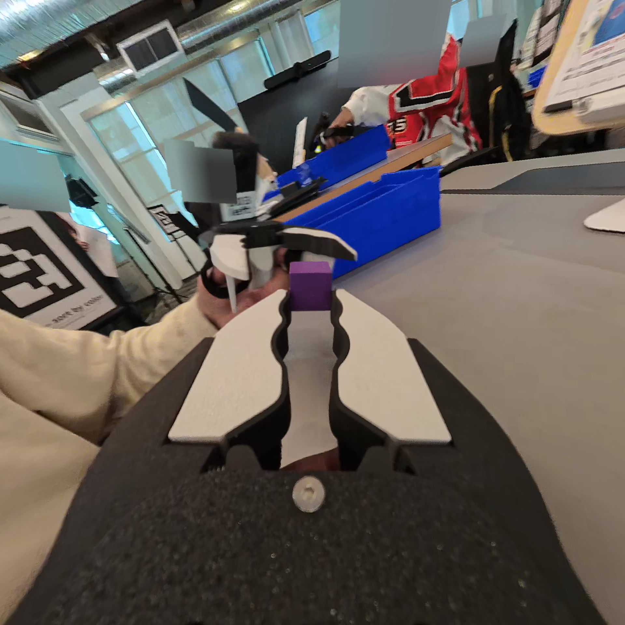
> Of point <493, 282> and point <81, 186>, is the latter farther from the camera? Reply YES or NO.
YES
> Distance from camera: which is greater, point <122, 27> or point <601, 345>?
Point <122, 27>
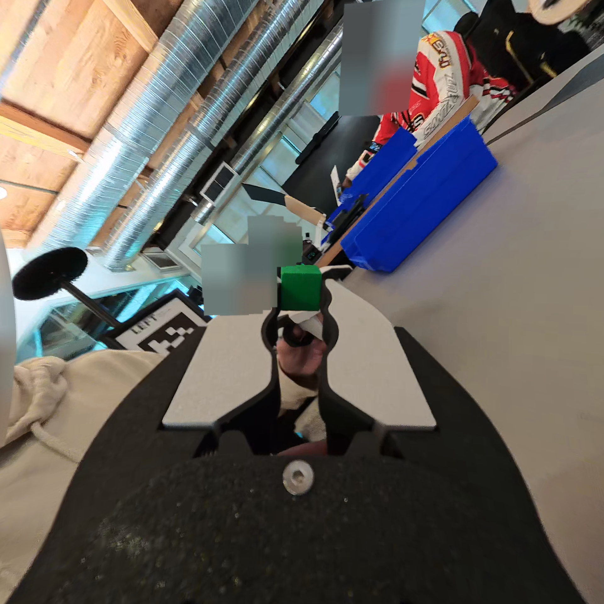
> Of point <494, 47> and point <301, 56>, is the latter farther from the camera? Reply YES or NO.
YES
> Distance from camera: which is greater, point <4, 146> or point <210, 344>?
Point <4, 146>
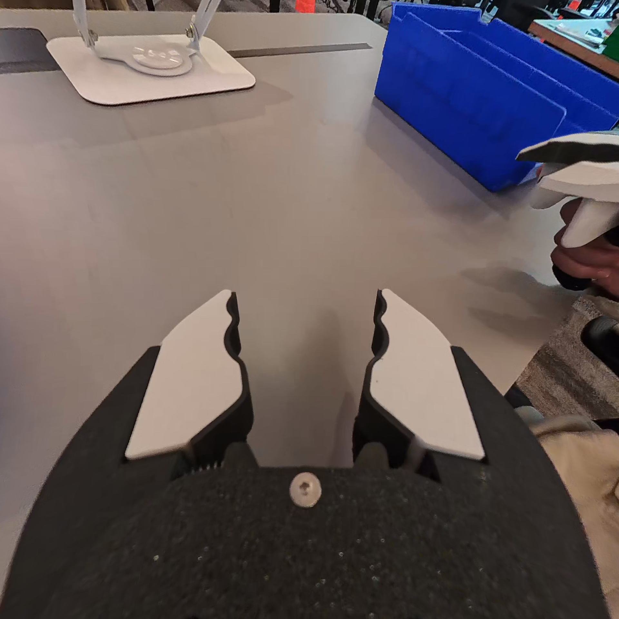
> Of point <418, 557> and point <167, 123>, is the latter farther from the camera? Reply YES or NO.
YES
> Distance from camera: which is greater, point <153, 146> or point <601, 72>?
Point <601, 72>
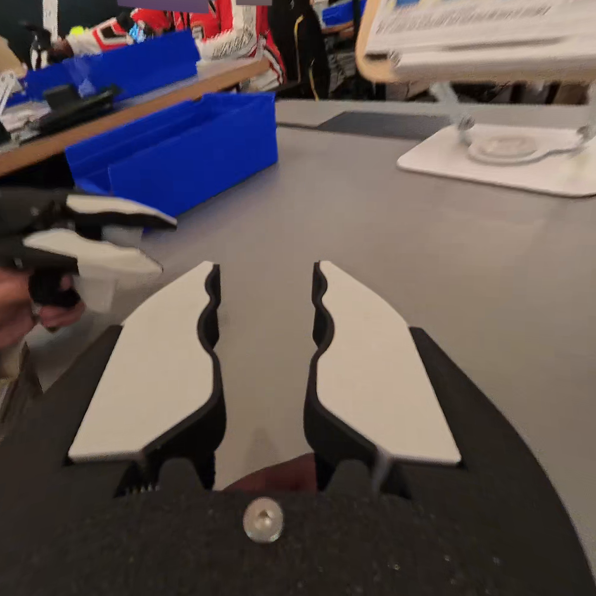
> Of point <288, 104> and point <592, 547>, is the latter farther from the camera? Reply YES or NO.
NO
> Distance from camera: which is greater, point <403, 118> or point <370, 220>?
Point <403, 118>
